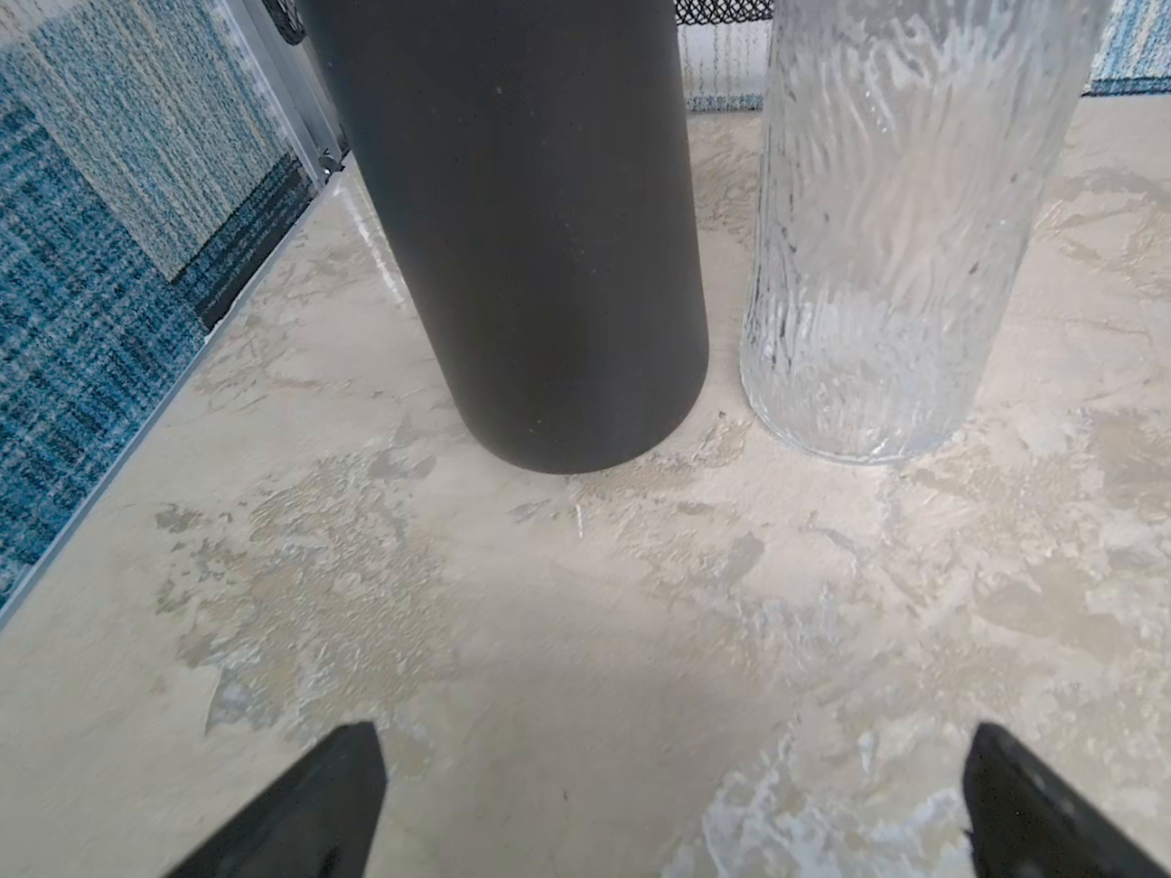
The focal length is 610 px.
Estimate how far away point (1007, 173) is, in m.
0.14
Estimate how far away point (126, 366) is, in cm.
31.0
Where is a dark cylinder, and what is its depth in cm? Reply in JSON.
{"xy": [480, 2], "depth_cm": 11.4}
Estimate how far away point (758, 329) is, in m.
0.20
